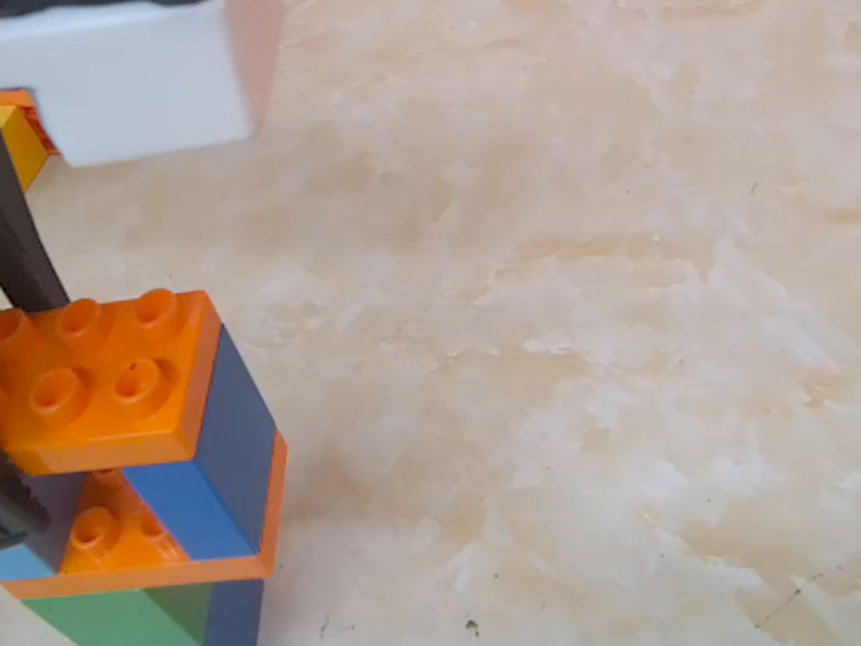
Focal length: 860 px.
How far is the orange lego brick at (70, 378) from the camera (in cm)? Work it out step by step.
True span: about 3.0 cm
Endpoints: (61, 308), (83, 469)
Span in the image = sqrt((83 - 61)^2 + (469 - 308)^2) = 162 px
Depth = focal length * true span / span in the image = 860 * 3.0 / 162 = 15.9 cm
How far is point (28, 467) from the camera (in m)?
0.162
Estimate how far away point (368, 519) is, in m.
0.284
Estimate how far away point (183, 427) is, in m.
0.160
